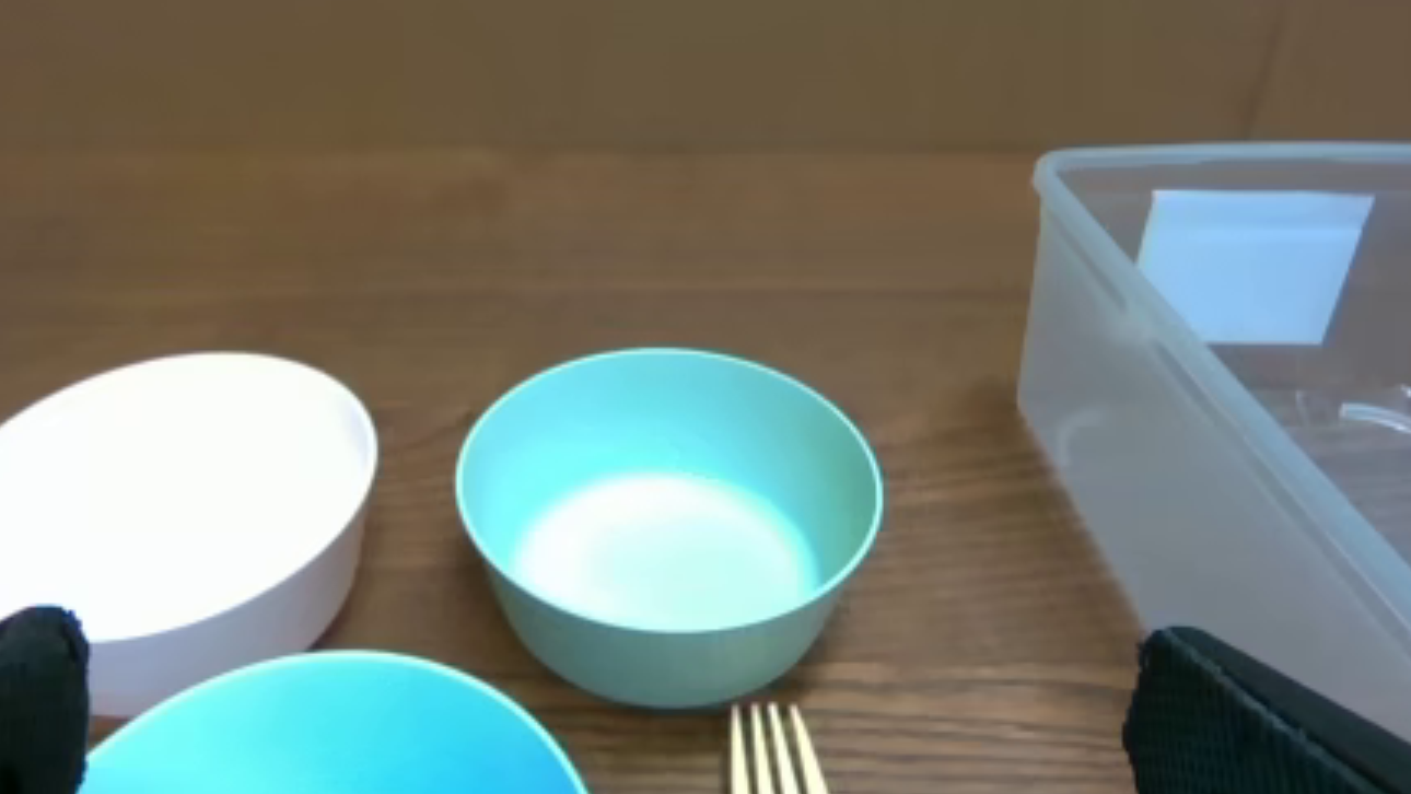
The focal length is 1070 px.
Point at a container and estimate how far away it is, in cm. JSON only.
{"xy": [1347, 349], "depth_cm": 40.3}
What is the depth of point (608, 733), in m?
0.282
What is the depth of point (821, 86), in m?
0.596
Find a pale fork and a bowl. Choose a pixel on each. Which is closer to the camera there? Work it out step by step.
Pale fork: pixel (779, 779), depth ≈ 26.7 cm
Bowl: pixel (667, 483), depth ≈ 35.5 cm
Depths: 26.7 < 35.5
Closer to the camera: pale fork
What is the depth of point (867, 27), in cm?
57.9
